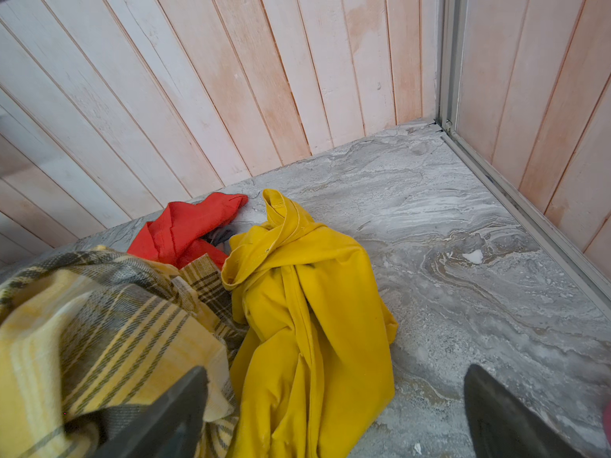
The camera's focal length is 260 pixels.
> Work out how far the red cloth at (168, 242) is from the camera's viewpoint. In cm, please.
Approx. 36.1 cm.
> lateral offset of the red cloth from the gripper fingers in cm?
Left by 22.4 cm.
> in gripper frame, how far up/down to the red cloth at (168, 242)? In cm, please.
Down by 8.9 cm.
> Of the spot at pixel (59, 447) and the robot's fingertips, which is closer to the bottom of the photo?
The spot at pixel (59, 447).
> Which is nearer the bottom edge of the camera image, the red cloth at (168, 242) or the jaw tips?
The jaw tips.
